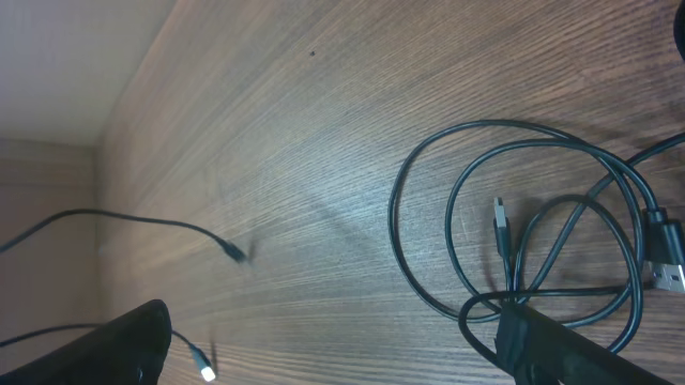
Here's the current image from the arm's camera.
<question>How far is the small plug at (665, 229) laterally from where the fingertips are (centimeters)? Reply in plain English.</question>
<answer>I need to move sideways to line up with the small plug at (665, 229), and the move is 13 centimetres right.</answer>
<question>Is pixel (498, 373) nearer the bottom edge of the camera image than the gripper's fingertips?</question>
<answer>Yes.</answer>
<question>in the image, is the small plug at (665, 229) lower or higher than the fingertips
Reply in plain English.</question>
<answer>The small plug at (665, 229) is higher in the image.</answer>
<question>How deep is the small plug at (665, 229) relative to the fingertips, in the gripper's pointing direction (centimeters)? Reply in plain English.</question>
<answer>The fingertips would draw even with the small plug at (665, 229) after a forward move of 5 centimetres.</answer>
